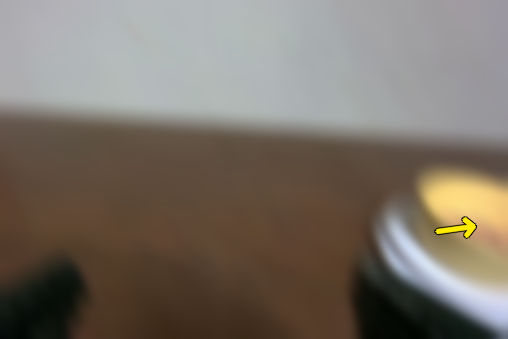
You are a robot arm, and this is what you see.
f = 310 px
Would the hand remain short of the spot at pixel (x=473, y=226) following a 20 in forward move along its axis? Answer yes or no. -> No.
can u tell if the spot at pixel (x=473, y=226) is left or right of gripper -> Right.
